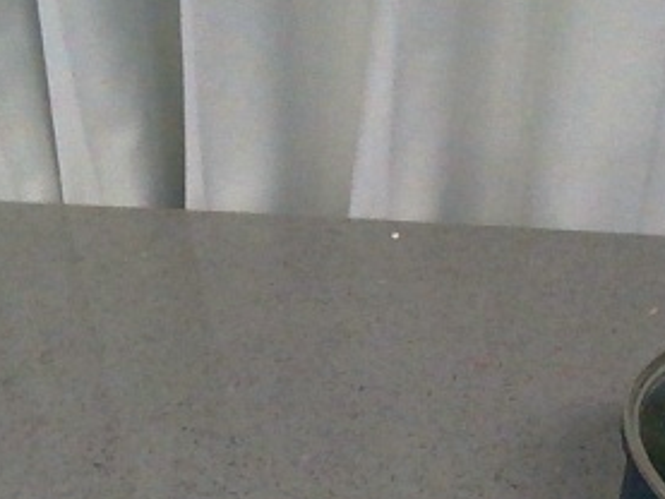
1. Would you say the surface at 154,253 sits under 1200 mm away from the camera?
Yep.
2. What depth does the camera see the surface at 512,485 at? Tell me briefly.
465 mm, roughly.
3. How far does the surface at 404,392 lie from the point of view of this shot? Tell me briefly.
Approximately 544 mm.
4. What's the camera's distance to the surface at 97,310? Tell me briefly.
Close to 645 mm.
5. Let me know the depth of the surface at 73,329. Tell me briefly.
Approximately 622 mm.
6. At what distance from the camera does the surface at 171,490 appear? Tell me briefly.
The camera is 472 mm from the surface at 171,490.
7. What's the range from the camera to the surface at 594,346? Tell me briefly.
It's roughly 585 mm from the lens.
